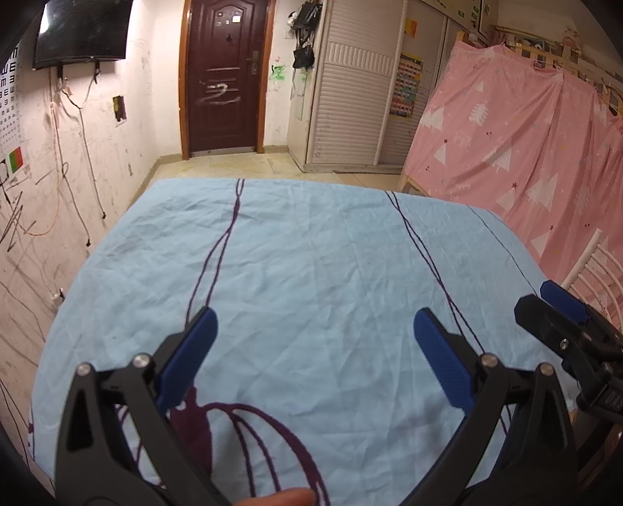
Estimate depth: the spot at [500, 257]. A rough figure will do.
Looking through the camera, the spot at [500, 257] is about 0.26 m away.

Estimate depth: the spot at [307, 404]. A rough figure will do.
Looking through the camera, the spot at [307, 404] is about 0.11 m away.

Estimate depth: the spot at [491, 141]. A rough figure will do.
Looking through the camera, the spot at [491, 141] is about 1.09 m away.

